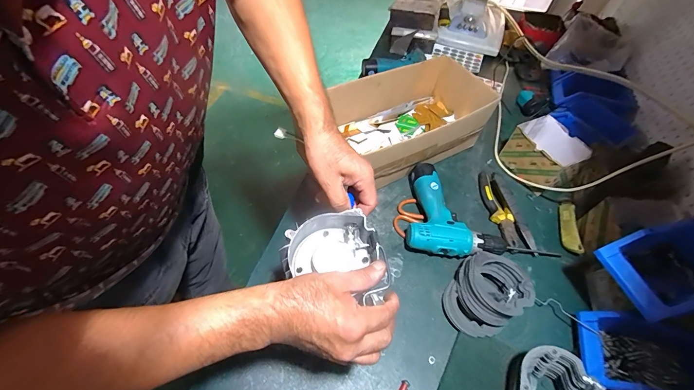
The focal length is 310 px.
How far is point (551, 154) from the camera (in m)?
0.670
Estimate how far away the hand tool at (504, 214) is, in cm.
67.0
